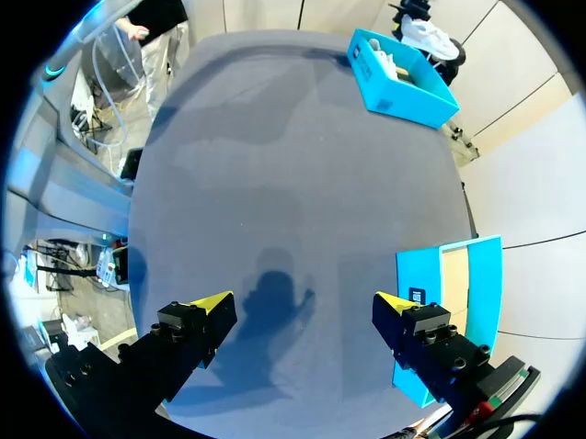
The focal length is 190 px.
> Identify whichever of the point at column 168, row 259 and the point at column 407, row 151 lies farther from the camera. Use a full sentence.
Looking at the point at column 168, row 259 and the point at column 407, row 151, the one further back is the point at column 407, row 151.
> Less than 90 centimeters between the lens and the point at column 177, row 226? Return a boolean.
true
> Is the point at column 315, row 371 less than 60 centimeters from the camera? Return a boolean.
true
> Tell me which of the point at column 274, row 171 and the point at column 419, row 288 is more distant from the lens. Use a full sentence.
Out of the point at column 274, row 171 and the point at column 419, row 288, the one further from the camera is the point at column 274, row 171.
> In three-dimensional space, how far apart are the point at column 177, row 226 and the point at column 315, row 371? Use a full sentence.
Going straight from the point at column 177, row 226 to the point at column 315, row 371 covers 43.9 centimeters.
